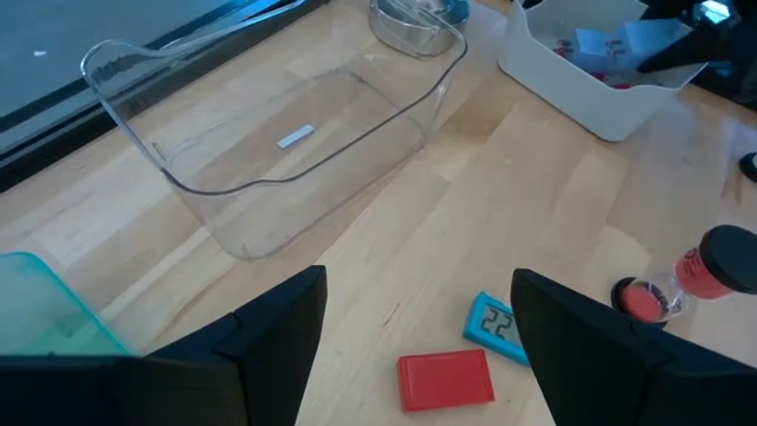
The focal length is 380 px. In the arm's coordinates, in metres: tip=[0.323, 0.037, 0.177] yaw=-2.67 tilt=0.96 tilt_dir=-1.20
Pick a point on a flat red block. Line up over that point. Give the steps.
Flat red block: pixel (446, 381)
Going straight down, the gripper lands at: (357, 398)
Error right in the picture ≈ 0.058 m
Error up in the picture ≈ 0.010 m
Picture right, in the arm's axes = (cos(yaw), sin(yaw)) = (cos(-2.67), sin(-2.67)) = (-0.891, -0.454)
Picture up, in the arm's axes = (-sin(yaw), cos(yaw)) = (0.454, -0.891)
Move = error right × picture right + error up × picture up = 0.058 × (-0.891, -0.454) + 0.010 × (0.454, -0.891) = (-0.047, -0.035) m
New position = tip + move = (0.323, 0.037) + (-0.047, -0.035) = (0.276, 0.002) m
Length of the move = √((-0.047)² + (-0.035)²) = 0.059 m
Lined up to begin with (within 0.02 m)? 0.059 ≥ 0.02, so no
